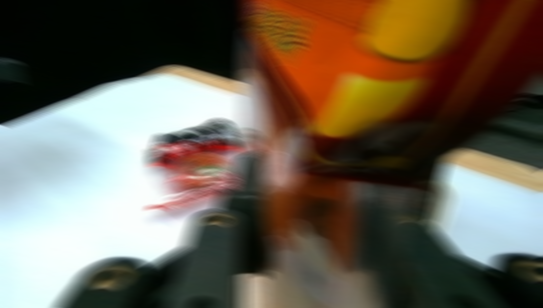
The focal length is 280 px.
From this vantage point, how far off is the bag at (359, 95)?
41 millimetres
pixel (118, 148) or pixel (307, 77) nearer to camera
pixel (307, 77)
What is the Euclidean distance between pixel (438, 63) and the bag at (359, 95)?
11 millimetres
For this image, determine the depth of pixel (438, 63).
34 millimetres
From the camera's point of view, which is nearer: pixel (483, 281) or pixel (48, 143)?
pixel (483, 281)
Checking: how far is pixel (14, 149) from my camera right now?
447 millimetres
